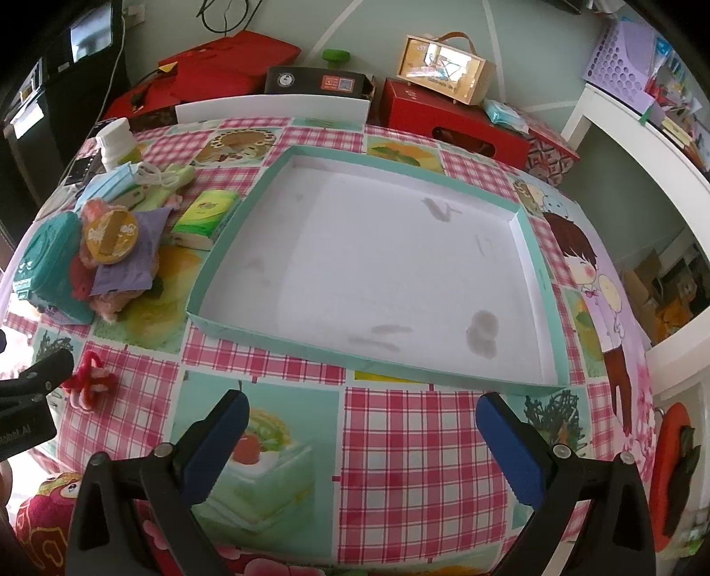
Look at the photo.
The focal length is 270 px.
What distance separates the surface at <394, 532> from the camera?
130 mm

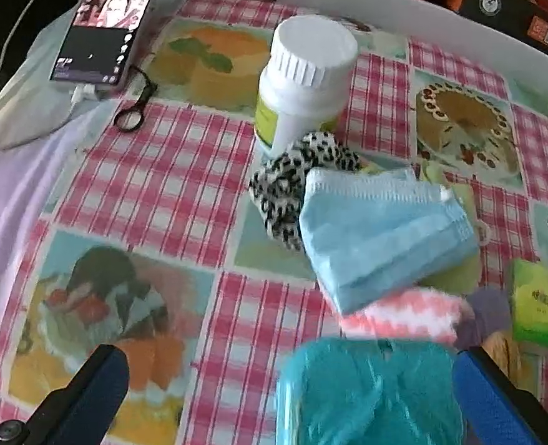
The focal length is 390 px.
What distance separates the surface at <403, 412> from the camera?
129 mm

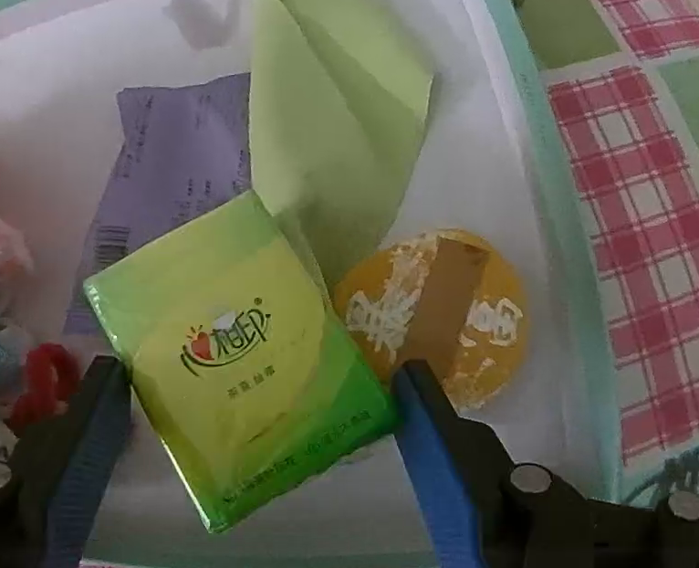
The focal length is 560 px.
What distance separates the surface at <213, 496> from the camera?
102 mm

